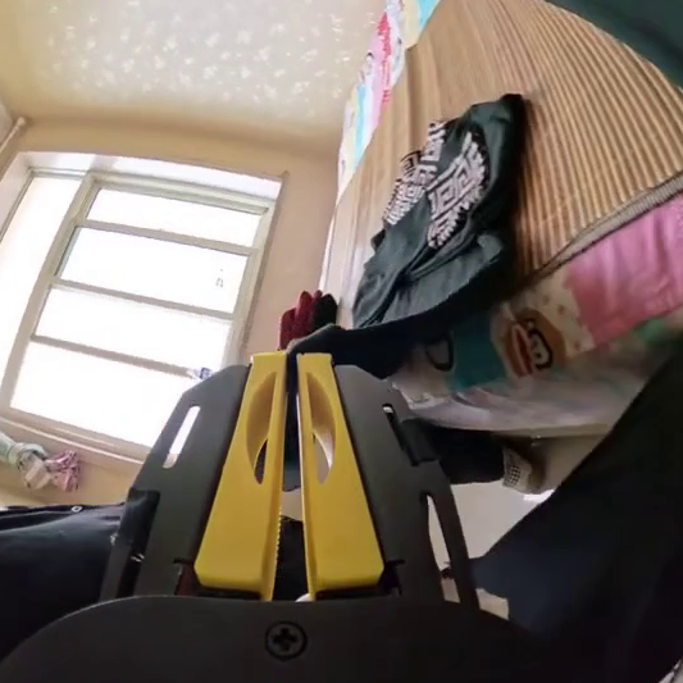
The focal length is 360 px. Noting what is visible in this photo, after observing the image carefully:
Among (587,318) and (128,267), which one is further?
(128,267)

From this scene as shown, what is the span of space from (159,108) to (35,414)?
6.593 feet

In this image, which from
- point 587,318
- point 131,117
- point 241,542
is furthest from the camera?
point 131,117

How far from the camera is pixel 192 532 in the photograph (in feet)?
0.196

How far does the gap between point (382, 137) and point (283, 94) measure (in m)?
1.153

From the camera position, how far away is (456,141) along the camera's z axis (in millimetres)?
483

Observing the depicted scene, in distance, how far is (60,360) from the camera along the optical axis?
66.42 inches

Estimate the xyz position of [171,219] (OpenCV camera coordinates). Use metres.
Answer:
(-1.066, -0.798, 2.066)

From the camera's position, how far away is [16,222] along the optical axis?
1.802m

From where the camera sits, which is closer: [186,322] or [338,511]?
[338,511]

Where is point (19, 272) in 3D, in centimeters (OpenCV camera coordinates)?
(-209.1, -50.6, 174.4)

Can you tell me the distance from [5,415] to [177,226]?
5.272 feet

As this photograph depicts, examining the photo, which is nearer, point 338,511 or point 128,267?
point 338,511

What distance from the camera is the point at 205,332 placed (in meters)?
1.933

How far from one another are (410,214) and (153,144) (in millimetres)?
2128

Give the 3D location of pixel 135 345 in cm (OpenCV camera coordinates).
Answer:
(-116.0, 1.0, 181.7)

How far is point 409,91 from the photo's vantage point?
0.759 metres

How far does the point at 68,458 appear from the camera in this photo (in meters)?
1.404

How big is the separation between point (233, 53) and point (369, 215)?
1373 millimetres

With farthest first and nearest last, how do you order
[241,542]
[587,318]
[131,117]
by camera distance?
1. [131,117]
2. [587,318]
3. [241,542]

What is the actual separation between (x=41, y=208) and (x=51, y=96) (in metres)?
0.796

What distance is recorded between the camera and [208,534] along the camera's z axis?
0.198ft

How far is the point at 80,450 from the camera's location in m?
1.491
